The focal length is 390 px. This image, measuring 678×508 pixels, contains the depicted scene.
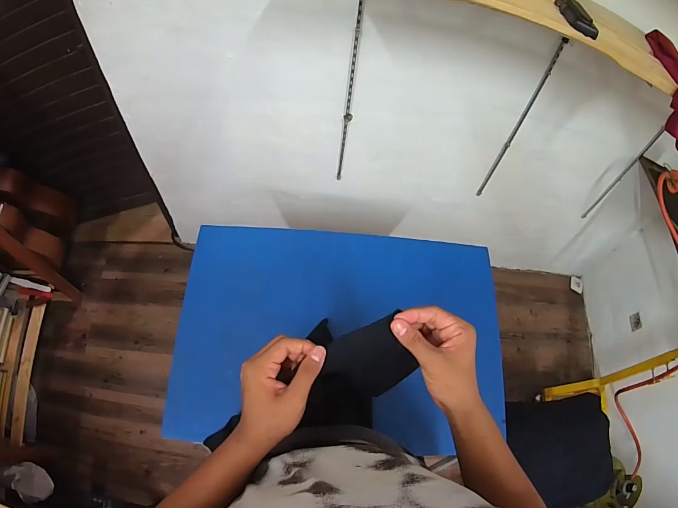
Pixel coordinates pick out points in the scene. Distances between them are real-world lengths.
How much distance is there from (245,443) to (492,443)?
0.955 ft

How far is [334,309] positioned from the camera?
0.780 m

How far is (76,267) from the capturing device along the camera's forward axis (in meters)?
1.618

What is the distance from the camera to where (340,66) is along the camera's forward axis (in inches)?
35.36

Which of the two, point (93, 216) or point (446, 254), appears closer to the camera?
point (446, 254)

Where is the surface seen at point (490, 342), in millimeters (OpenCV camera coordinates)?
(336, 186, 789)

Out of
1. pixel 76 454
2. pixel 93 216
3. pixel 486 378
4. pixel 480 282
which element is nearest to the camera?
pixel 486 378

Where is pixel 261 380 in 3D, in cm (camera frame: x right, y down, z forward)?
(-8.4, 13.5, 39.5)

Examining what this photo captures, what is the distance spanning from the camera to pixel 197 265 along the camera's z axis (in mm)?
783

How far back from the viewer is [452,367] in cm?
40.6

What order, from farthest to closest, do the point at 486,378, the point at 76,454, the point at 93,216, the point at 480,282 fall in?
1. the point at 93,216
2. the point at 76,454
3. the point at 480,282
4. the point at 486,378

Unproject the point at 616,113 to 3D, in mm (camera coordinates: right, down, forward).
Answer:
(841, -460, 890)

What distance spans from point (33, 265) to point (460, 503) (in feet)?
5.394

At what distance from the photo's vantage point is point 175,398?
0.671 metres

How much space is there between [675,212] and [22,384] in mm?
2412

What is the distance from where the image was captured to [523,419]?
3.956 feet

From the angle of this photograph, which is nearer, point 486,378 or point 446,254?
point 486,378

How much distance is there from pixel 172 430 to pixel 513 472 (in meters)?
0.610

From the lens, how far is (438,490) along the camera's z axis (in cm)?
29.6

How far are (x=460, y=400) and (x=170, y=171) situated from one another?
124.9 centimetres

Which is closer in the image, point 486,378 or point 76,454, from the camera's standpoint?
point 486,378

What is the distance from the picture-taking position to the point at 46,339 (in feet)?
4.813

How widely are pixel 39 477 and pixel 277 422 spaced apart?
135.2 cm
